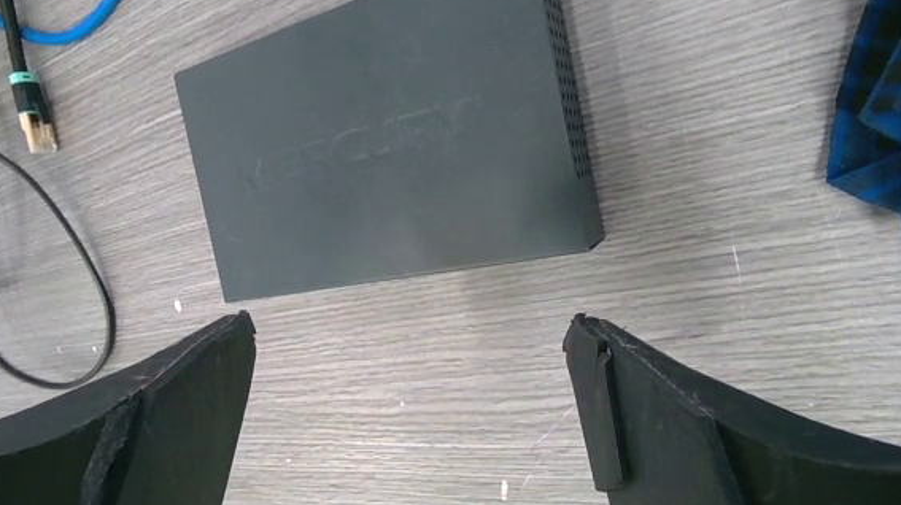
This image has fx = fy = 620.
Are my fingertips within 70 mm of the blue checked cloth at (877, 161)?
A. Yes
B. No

B

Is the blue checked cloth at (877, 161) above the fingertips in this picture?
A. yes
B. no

A

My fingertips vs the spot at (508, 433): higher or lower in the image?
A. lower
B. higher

B

